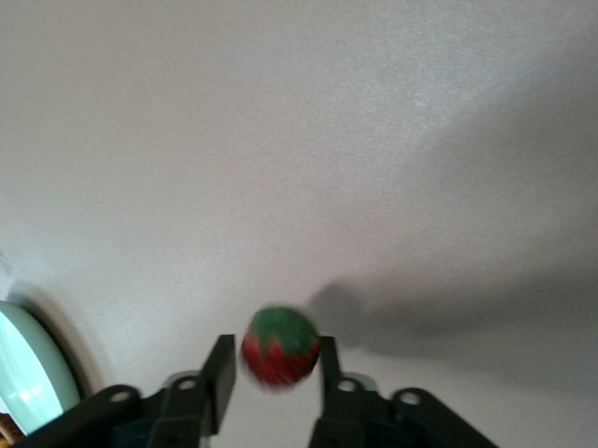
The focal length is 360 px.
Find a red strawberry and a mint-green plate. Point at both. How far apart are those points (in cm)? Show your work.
Red strawberry: pixel (281, 341), depth: about 13.3 cm
Mint-green plate: pixel (38, 387), depth: about 42.0 cm
Difference across the image: about 33.5 cm
Depth difference = 42.0 - 13.3 = 28.7 cm
Total distance = sqrt(difference across the image^2 + depth difference^2) = sqrt(33.5^2 + 28.7^2) = 44.1 cm
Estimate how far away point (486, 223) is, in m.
0.130
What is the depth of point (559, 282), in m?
0.123
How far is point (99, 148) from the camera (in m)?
0.238
